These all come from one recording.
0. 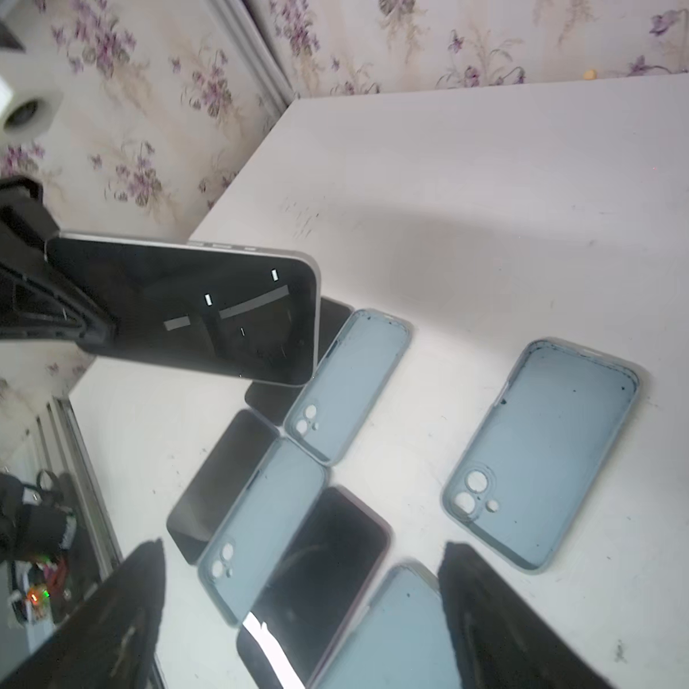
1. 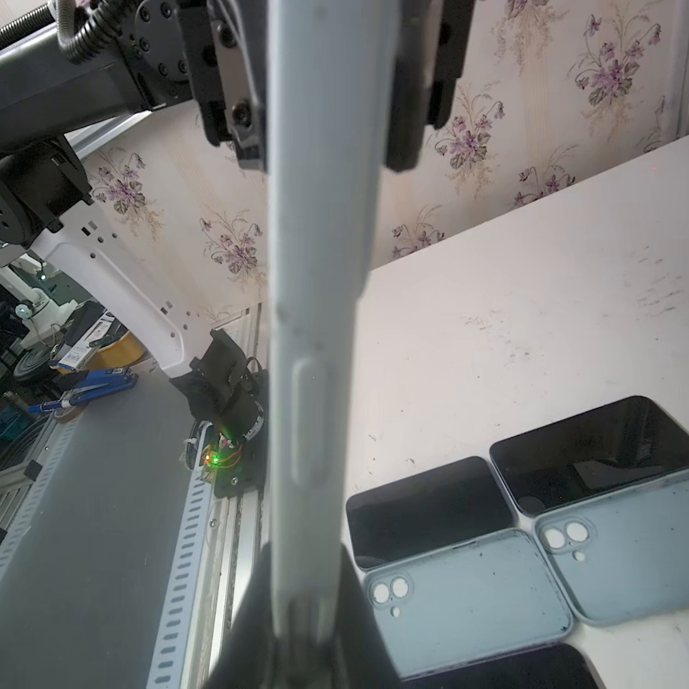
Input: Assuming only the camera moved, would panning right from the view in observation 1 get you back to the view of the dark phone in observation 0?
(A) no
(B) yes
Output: B
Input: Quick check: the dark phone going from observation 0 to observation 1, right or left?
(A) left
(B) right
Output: B
